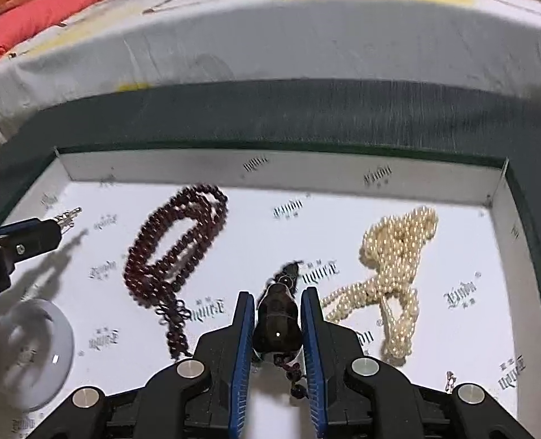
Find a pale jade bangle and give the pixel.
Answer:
[33,352]

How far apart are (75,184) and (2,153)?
270mm

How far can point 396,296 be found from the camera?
153 mm

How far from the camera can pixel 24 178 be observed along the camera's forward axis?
0.30 m

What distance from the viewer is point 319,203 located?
20.3cm

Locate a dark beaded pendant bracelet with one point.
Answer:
[278,324]

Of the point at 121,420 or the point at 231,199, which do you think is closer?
the point at 121,420

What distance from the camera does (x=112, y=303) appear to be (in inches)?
6.86

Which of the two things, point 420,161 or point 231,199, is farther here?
point 231,199

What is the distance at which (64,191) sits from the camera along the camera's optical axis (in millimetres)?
257

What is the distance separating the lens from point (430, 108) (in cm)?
28.5

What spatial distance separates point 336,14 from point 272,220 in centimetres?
26.2

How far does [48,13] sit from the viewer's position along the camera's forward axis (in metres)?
0.89

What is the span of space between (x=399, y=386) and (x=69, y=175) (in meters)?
0.29

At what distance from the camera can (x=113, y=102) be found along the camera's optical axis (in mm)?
402

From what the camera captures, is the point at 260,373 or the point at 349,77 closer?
the point at 260,373

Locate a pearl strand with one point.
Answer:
(392, 266)

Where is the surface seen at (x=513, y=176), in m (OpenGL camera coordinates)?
(0.129, 0.023, -0.151)

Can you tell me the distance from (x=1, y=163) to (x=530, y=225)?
21.31 inches

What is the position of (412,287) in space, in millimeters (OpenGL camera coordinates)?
(69, -33, -156)
